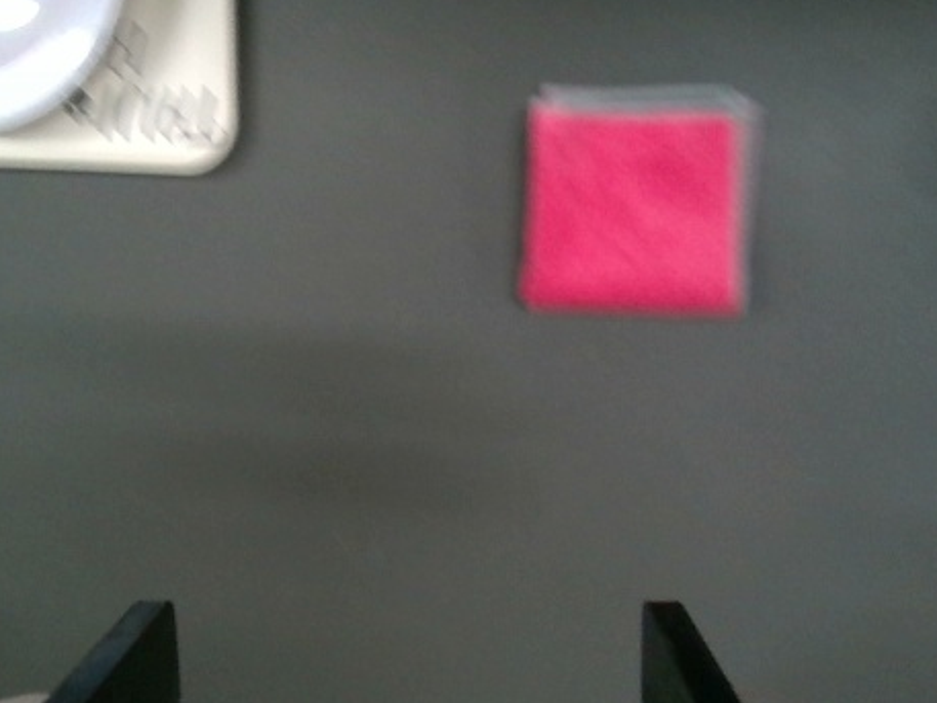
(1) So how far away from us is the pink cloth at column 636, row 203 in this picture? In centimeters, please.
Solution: Around 44.3 cm
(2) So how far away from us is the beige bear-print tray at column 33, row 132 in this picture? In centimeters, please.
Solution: Around 50.5 cm
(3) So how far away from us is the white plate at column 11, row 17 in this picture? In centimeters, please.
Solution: Around 49.3 cm
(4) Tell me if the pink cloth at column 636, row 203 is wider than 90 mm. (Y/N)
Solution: Y
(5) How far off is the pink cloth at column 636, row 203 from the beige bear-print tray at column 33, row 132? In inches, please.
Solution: Around 15.0 in
